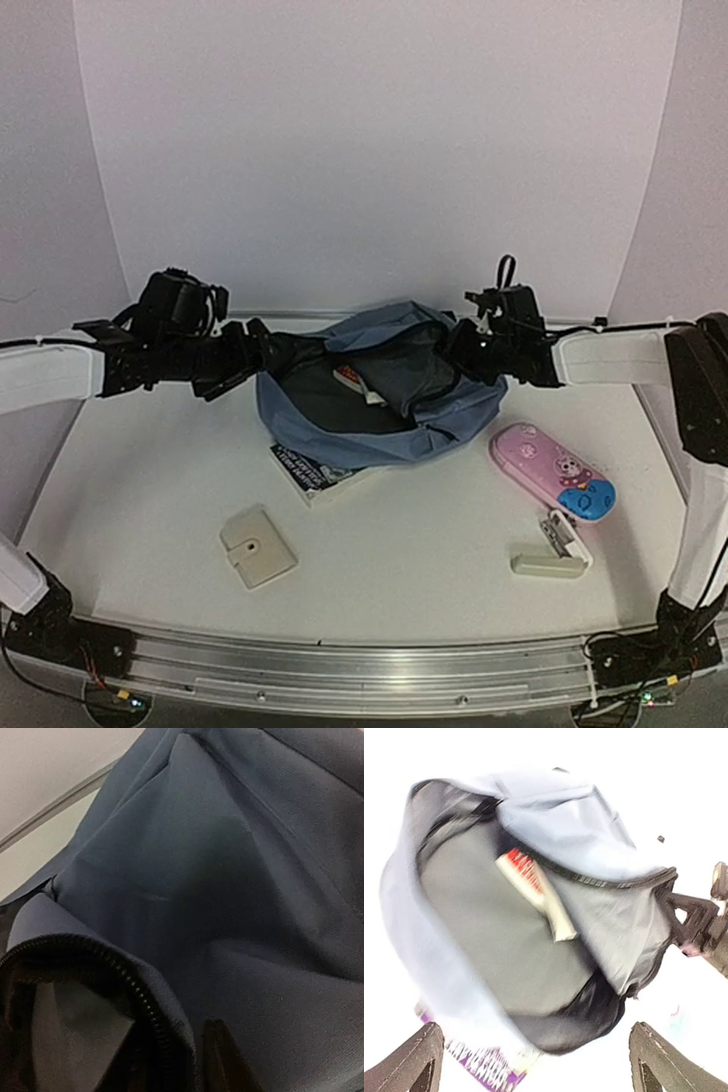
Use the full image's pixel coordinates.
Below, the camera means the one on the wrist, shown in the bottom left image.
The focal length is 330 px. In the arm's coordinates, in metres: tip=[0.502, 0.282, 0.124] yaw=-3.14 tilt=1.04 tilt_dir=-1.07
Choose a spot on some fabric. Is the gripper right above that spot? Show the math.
Fabric: at (283, 884)
Going straight down, the gripper lands at: (306, 1008)
Error right in the picture ≈ -0.007 m
Error up in the picture ≈ 0.081 m
Picture right, in the arm's axes = (cos(yaw), sin(yaw)) = (cos(-3.14), sin(-3.14)) = (-1.000, -0.002)
Picture up, in the arm's axes = (-sin(yaw), cos(yaw)) = (0.002, -1.000)
Move = error right * picture right + error up * picture up = -0.007 * (-1.000, -0.002) + 0.081 * (0.002, -1.000) = (0.007, -0.081) m
Goal = tip + move = (0.502, 0.282) + (0.007, -0.081) = (0.509, 0.201) m
Distance to move = sqrt(0.007^2 + (-0.081)^2) = 0.081 m
Lined up (within 0.02 m)? 0.081 >= 0.02, so no
